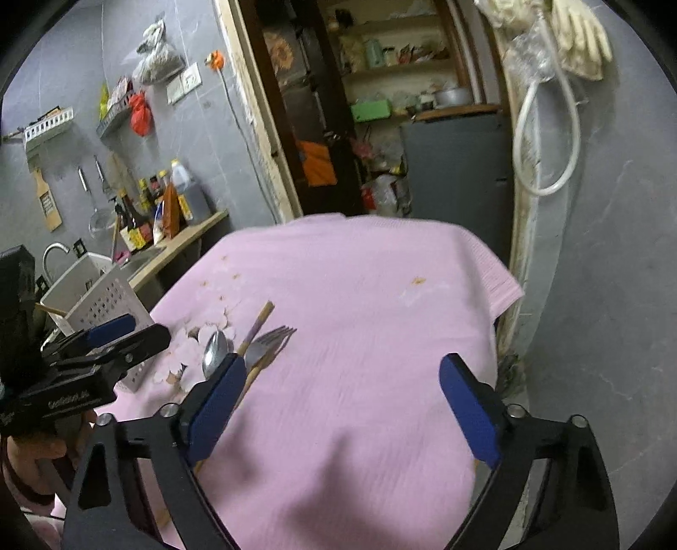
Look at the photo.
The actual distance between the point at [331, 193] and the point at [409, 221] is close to 1246 millimetres.
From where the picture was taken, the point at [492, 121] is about 703 millimetres away.
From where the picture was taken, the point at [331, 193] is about 1538 millimetres away.
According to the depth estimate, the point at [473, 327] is 218 millimetres from the camera.
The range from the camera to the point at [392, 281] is 296 millimetres.
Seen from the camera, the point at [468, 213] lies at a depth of 949 millimetres.
